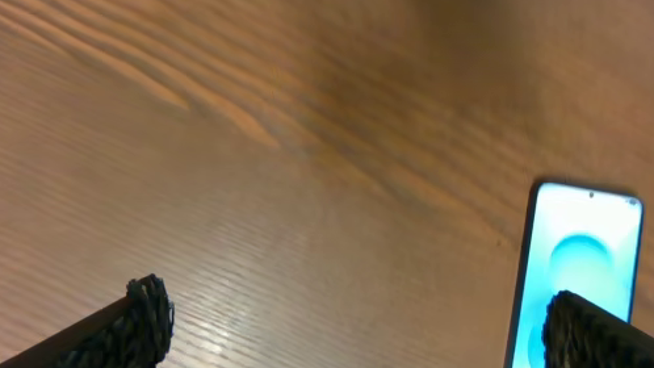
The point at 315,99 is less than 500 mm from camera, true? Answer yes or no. yes
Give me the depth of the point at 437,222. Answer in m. Roughly 0.269 m from the viewpoint.
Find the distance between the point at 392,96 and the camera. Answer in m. Roughly 0.270 m from the viewpoint.
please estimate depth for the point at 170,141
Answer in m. It's 0.266 m away.
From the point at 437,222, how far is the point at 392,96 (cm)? It comes to 8.6 cm.
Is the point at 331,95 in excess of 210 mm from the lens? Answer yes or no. yes
